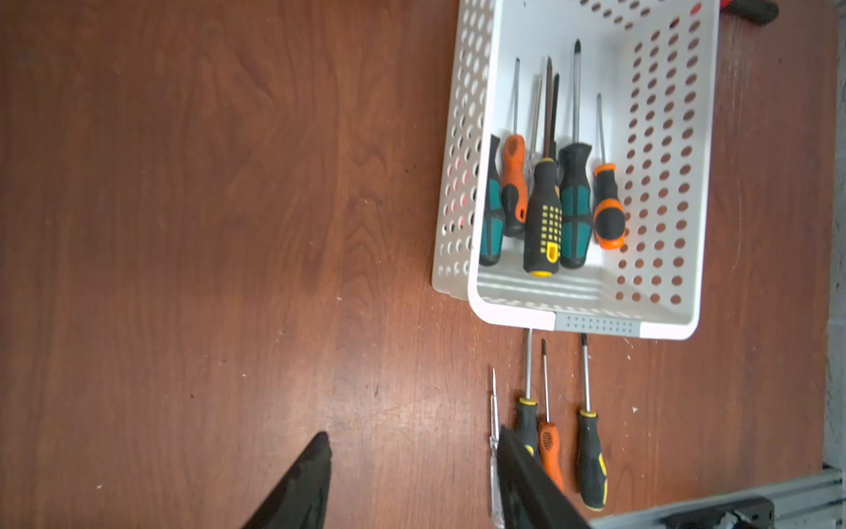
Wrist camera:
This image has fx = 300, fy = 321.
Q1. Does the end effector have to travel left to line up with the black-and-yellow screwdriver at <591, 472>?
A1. No

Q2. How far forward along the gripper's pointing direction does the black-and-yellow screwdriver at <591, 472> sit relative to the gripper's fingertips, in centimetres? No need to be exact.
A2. 11 centimetres more.

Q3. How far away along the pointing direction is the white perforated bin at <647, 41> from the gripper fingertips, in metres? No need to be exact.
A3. 0.29 metres from the fingertips.

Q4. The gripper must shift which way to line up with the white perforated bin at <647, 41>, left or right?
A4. Looks like right.

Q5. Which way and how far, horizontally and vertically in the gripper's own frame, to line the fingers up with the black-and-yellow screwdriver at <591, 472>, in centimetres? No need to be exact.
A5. Move 17 centimetres to the right and 20 centimetres down.

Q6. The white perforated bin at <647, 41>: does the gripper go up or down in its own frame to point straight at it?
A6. To aim directly at the white perforated bin at <647, 41>, the end effector must shift, in its own frame, up.

